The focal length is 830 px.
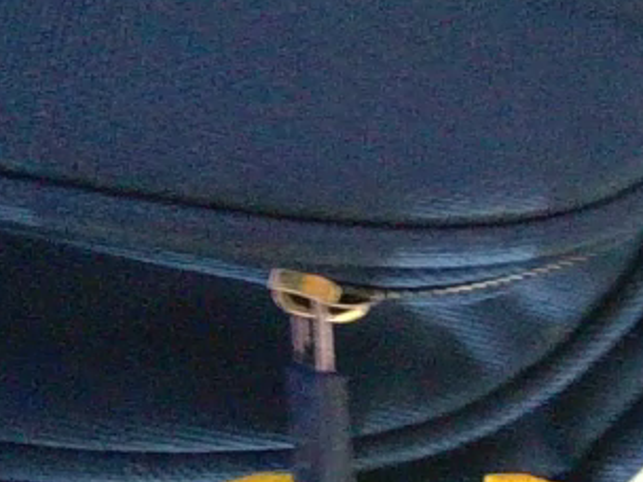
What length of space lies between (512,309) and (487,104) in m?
0.035

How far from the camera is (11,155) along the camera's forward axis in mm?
85

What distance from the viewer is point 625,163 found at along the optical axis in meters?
0.095

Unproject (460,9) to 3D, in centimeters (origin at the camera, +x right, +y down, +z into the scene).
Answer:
(1.6, -2.6, 9.2)

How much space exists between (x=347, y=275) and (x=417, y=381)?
1.07 inches

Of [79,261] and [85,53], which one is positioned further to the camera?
[79,261]

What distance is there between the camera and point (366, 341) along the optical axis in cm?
11.0

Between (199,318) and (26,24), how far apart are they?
0.041 meters

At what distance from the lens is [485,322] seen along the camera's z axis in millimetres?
114

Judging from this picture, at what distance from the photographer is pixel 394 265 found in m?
0.091

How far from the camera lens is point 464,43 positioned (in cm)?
9.2

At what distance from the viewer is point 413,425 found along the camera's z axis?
0.116 m

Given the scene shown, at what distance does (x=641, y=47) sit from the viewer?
0.096 metres

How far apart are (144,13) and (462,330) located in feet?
0.192

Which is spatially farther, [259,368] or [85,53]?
[259,368]

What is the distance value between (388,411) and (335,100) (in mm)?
45

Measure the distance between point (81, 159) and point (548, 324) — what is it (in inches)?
2.70

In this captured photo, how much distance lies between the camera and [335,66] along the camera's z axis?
9.0 centimetres

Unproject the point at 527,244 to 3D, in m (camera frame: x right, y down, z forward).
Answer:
(0.023, 0.000, 0.093)

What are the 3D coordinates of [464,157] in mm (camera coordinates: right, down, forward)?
(16, -9, 91)
